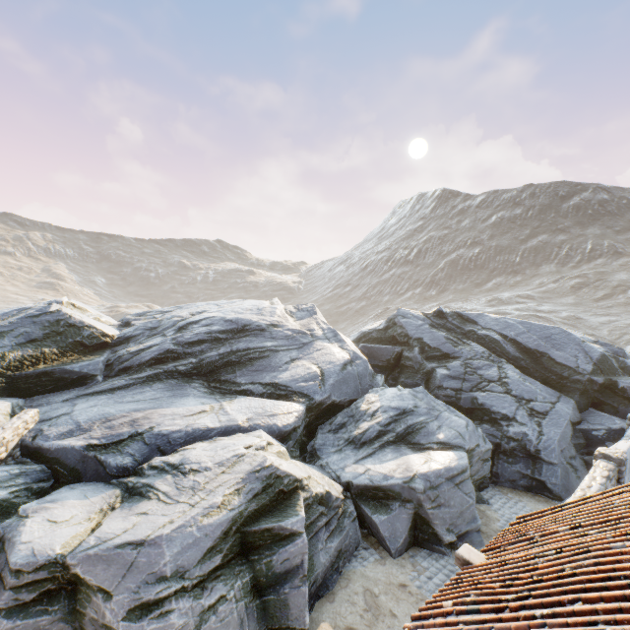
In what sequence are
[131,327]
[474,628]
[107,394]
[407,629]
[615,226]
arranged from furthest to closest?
[615,226] > [131,327] > [107,394] > [407,629] > [474,628]

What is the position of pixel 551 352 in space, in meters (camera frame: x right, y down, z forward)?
(13.47, 2.16, 17.92)

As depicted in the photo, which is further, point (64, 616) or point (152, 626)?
point (64, 616)

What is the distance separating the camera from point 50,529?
718cm

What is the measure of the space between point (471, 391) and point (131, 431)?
49.5 ft

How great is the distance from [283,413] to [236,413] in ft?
5.76

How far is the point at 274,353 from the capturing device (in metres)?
16.6

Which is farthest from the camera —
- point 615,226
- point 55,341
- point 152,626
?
point 615,226

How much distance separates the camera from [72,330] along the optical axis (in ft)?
52.9

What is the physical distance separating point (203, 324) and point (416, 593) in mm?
15002

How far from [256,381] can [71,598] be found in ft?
29.5

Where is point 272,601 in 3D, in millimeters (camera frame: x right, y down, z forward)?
(-925, 6199, 6805)

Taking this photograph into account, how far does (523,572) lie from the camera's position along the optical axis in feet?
14.7

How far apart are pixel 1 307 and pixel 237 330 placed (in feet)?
319

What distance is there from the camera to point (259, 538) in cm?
704

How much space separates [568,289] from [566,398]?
5578cm

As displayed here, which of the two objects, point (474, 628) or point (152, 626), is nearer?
point (474, 628)

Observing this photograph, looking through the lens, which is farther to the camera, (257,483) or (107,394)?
(107,394)

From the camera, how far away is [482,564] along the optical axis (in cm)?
544

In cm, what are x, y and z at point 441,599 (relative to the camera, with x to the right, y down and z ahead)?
(196, 441, 488)

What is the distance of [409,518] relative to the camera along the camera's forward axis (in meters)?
9.91

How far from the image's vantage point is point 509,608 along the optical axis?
147 inches

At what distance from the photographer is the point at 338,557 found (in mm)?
9117
